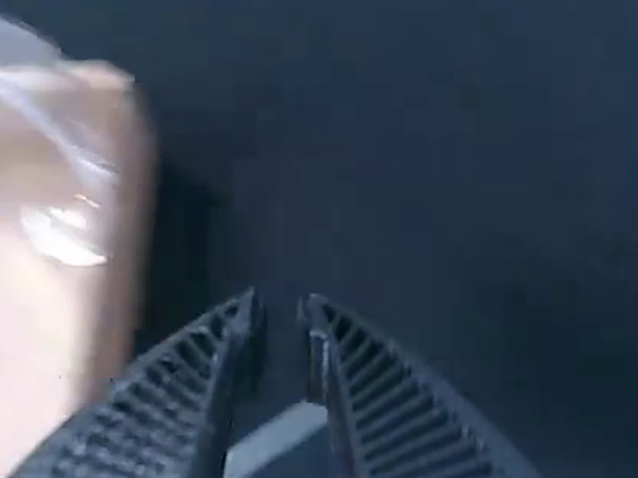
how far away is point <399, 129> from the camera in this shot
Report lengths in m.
0.261 metres from the camera.
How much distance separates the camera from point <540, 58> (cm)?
The camera is 26.9 centimetres from point <540, 58>.
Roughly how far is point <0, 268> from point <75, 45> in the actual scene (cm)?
roughly 9.7 centimetres
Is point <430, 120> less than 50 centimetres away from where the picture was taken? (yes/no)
Yes.
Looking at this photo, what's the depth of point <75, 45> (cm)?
About 28.3 centimetres from the camera.
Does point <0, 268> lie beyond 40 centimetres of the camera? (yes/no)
No.
